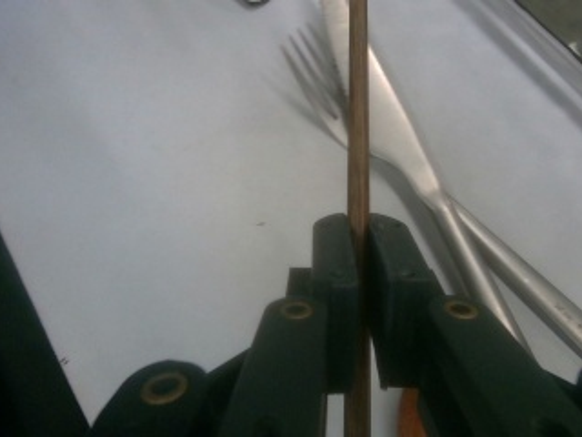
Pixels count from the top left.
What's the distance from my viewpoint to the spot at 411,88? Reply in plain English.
Looking through the camera, the spot at 411,88 is about 0.183 m away.
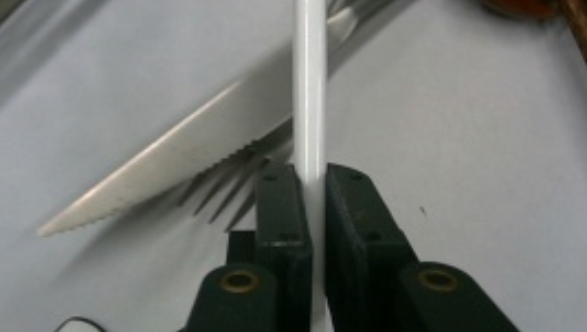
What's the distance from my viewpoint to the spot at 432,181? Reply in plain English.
Looking through the camera, the spot at 432,181 is about 0.177 m away.
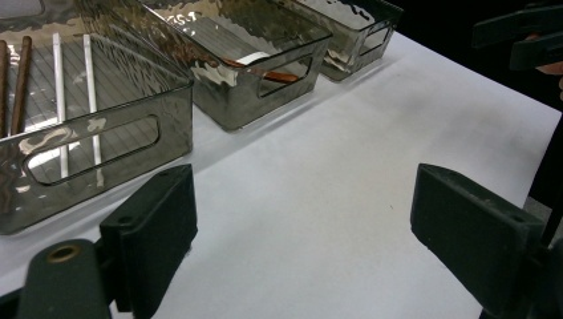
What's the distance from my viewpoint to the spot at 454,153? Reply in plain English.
Looking through the camera, the spot at 454,153 is about 0.351 m away.
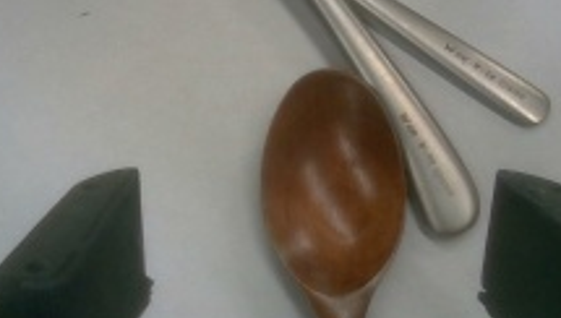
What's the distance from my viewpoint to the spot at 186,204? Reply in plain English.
Looking through the camera, the spot at 186,204 is about 0.175 m away.
